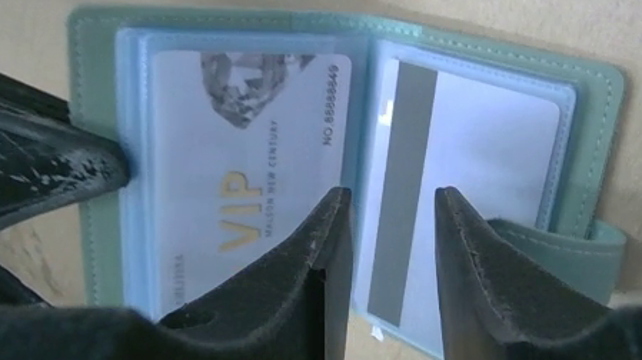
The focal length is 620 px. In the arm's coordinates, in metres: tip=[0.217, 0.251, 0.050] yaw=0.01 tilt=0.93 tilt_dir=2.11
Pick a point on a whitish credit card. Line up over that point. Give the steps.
Whitish credit card: at (250, 107)
Going straight down, the gripper lands at: (460, 176)
Gap right in the image ≈ -0.047 m
Gap up in the image ≈ 0.020 m
Image right, in the arm's axes = (cos(yaw), sin(yaw)) = (cos(0.01), sin(0.01)) = (1.000, 0.010)
Image up, in the arm's axes = (-sin(yaw), cos(yaw)) = (-0.010, 1.000)
Move = gap right × image right + gap up × image up = -0.047 × (1.000, 0.010) + 0.020 × (-0.010, 1.000) = (-0.047, 0.020) m
Goal = tip + move = (0.217, 0.251) + (-0.047, 0.020) = (0.170, 0.271) m
Distance to move = √((-0.047)² + 0.020²) = 0.051 m
Lined up already (within 0.02 m)? 0.051 ≥ 0.02, so no
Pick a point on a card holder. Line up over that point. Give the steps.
Card holder: at (499, 89)
Going straight down, the gripper lands at: (460, 176)
Gap right in the image ≈ 0.012 m
Gap up in the image ≈ 0.026 m
Image right, in the arm's axes = (cos(yaw), sin(yaw)) = (cos(0.01), sin(0.01)) = (1.000, 0.010)
Image up, in the arm's axes = (-sin(yaw), cos(yaw)) = (-0.010, 1.000)
Move = gap right × image right + gap up × image up = 0.012 × (1.000, 0.010) + 0.026 × (-0.010, 1.000) = (0.012, 0.026) m
Goal = tip + move = (0.217, 0.251) + (0.012, 0.026) = (0.229, 0.277) m
Distance to move = √(0.012² + 0.026²) = 0.029 m
Lined up already (within 0.02 m)? 0.029 ≥ 0.02, so no
